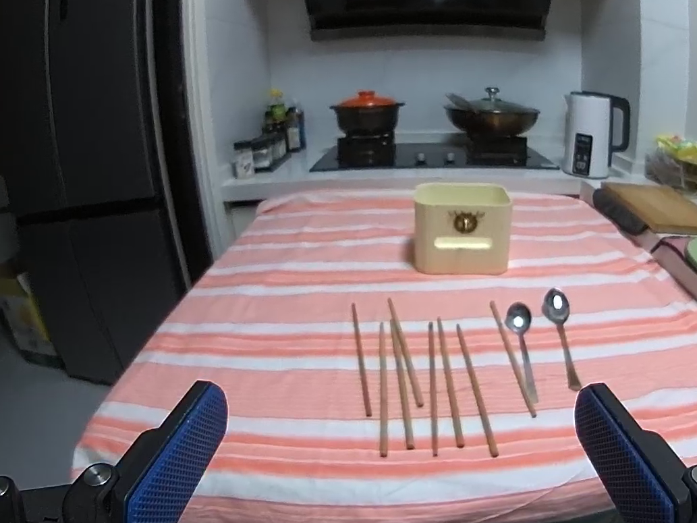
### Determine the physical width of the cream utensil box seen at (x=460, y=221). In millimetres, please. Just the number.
158

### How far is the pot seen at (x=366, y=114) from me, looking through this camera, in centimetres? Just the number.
126.3

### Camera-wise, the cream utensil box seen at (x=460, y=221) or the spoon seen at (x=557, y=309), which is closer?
spoon

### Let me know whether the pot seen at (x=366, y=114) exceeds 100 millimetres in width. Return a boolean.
true

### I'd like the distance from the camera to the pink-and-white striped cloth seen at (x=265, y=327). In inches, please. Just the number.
22.6

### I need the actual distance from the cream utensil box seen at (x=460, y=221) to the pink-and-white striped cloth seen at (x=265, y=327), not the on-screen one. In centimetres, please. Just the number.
34.5

